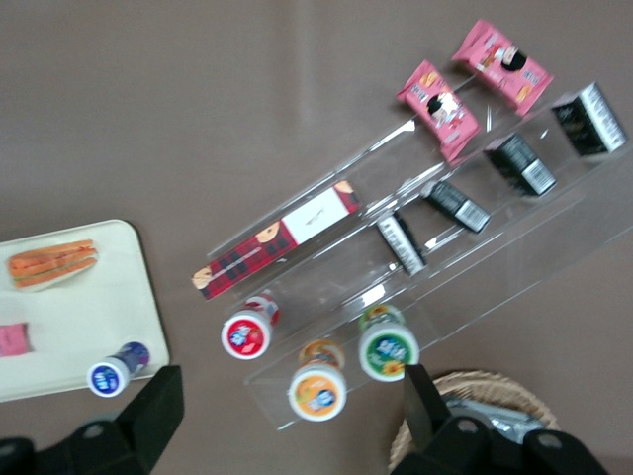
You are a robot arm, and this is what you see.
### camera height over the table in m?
about 0.581 m

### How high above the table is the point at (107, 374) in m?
about 0.085 m

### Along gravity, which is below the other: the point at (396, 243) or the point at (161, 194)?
the point at (161, 194)

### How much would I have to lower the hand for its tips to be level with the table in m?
about 0.436 m

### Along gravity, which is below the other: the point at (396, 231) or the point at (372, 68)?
the point at (372, 68)

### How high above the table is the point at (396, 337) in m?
about 0.229 m

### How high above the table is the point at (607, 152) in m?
about 0.135 m

